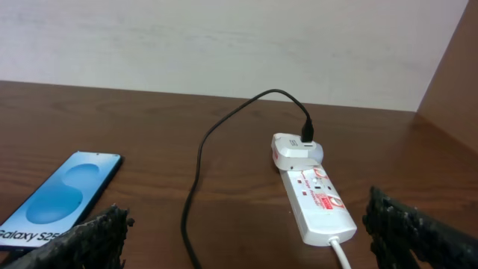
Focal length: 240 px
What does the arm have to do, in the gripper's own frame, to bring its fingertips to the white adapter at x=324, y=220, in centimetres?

The hand-frame displacement from the fingertips to the white adapter at x=324, y=220 is 9.8 centimetres right, 13.1 centimetres down and 13.7 centimetres forward.

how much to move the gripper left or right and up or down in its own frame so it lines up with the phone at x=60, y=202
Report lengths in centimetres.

The in-plane displacement from the gripper axis to the phone at x=60, y=202 amounts to 19.9 centimetres left and 11.2 centimetres down.

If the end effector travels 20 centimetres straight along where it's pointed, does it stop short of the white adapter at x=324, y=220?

No.

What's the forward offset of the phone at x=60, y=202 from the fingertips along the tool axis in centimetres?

The axial distance from the jaws to the phone at x=60, y=202 is 14.0 centimetres.

